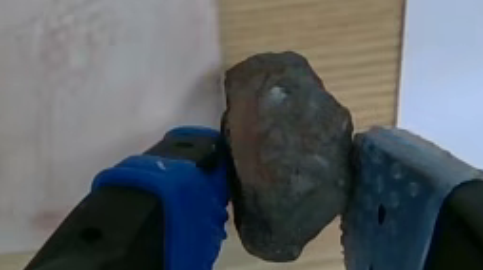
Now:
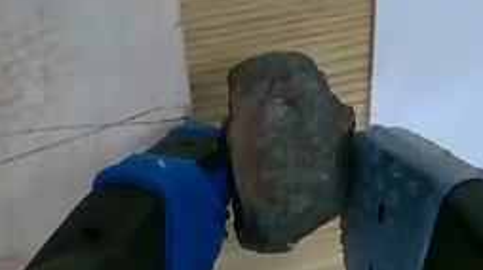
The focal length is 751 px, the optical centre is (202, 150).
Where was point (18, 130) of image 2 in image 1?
[60, 94]
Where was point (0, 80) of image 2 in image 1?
[47, 46]
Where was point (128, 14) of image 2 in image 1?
out of view
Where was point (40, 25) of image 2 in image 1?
out of view
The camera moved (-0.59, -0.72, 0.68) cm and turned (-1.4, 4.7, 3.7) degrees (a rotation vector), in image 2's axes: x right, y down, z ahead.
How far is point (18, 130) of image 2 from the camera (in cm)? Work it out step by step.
In image 1: (60, 94)
Lens distortion: small
Without the rotation = (60, 94) rotated by (1.4, -4.7, -3.7) degrees = (-9, 86)
Parallax in y = 86 - 130 = -44 px
Pixels from centre = 86 - 150 = -64 px
Depth = (focal length * move down - pixels from centre * move ahead) / parallax = (751 * (-0.72) - (-64) * 0.68) / (-44) = (-540.72 - (-43.52)) / (-44) = -497.2 / (-44) = 11.3 cm
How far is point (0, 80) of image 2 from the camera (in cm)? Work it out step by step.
In image 1: (47, 46)
Lens distortion: small
Without the rotation = (47, 46) rotated by (1.4, -4.7, -3.7) degrees = (-26, 37)
Parallax in y = 37 - 80 = -43 px
Pixels from centre = 37 - 150 = -113 px
Depth = (focal length * move down - pixels from centre * move ahead) / parallax = (751 * (-0.72) - (-113) * 0.68) / (-43) = (-540.72 - (-76.84)) / (-43) = -463.88 / (-43) = 10.8 cm
